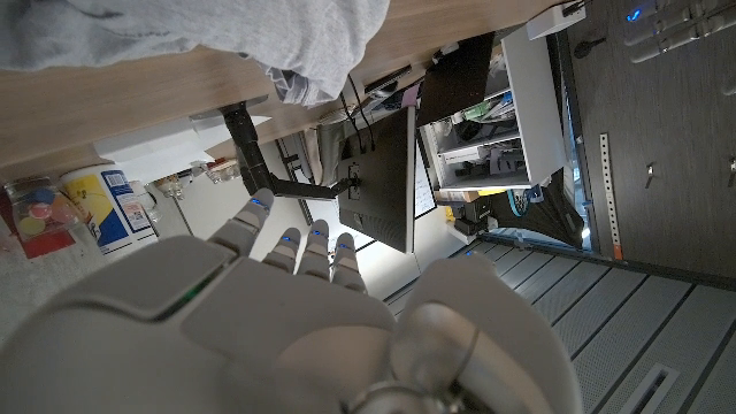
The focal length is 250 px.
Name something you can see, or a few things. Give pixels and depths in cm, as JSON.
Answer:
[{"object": "shirt", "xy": [207, 36], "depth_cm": 15.6}]

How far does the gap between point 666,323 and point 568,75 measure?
1.480m

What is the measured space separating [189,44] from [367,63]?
41.2 cm

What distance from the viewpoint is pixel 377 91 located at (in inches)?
34.54

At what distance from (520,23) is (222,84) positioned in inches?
30.90

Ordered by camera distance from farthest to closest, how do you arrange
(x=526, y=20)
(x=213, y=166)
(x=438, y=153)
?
(x=438, y=153) > (x=213, y=166) > (x=526, y=20)

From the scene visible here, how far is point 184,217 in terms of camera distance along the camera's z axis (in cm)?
191.0

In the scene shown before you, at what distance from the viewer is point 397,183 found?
2.368 feet

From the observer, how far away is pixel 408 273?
8.779ft

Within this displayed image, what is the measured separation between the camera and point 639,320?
58.41 inches

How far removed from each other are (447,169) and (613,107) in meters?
1.247

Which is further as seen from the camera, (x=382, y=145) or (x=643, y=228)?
(x=643, y=228)

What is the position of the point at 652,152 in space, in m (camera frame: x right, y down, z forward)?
(1.656, -0.321, 1.458)

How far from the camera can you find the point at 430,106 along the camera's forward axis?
876 mm

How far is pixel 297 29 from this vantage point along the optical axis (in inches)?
7.38

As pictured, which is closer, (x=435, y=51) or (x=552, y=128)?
(x=435, y=51)

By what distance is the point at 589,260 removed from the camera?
2.025 meters

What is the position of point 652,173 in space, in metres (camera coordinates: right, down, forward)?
(1.688, -0.216, 1.486)
